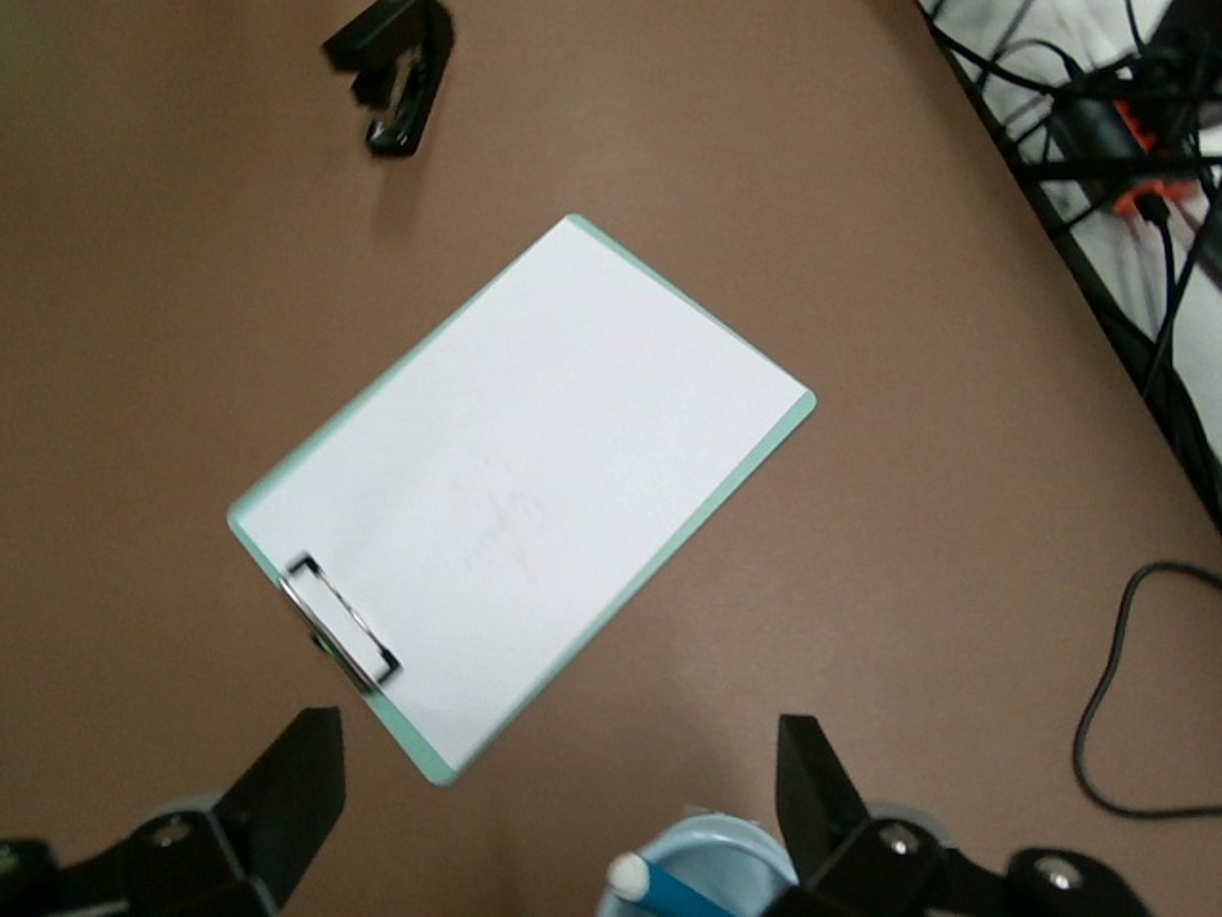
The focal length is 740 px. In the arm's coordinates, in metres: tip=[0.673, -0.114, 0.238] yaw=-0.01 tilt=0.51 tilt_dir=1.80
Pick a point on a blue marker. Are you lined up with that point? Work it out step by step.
Blue marker: pixel (642, 883)
Spot straight below the gripper: (654, 743)
Offset right in the picture ~ 0.003 m
Offset up in the picture ~ -0.048 m
Picture right, in the arm's axes = (cos(yaw), sin(yaw)) = (cos(-0.01), sin(-0.01)) = (1.000, -0.010)
Picture up, in the arm's axes = (-sin(yaw), cos(yaw)) = (0.010, 1.000)
Move = offset right * picture right + offset up * picture up = 0.003 * (1.000, -0.010) + (-0.048) * (0.010, 1.000) = (0.003, -0.048) m
Goal = tip + move = (0.673, -0.114) + (0.003, -0.048) = (0.676, -0.162) m
Distance to move = sqrt(0.003**2 + (-0.048)**2) = 0.048 m
Lined up (within 0.02 m)? 0.048 >= 0.02, so no
